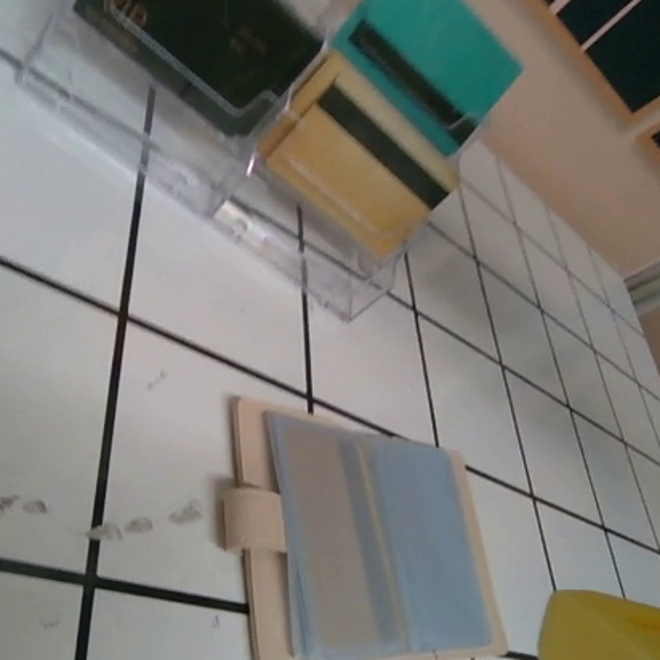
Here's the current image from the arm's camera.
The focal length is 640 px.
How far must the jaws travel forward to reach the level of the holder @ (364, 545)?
around 139 millimeters
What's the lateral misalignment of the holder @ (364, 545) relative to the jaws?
right: 49 millimeters
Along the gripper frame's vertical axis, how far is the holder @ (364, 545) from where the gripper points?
down: 104 millimeters
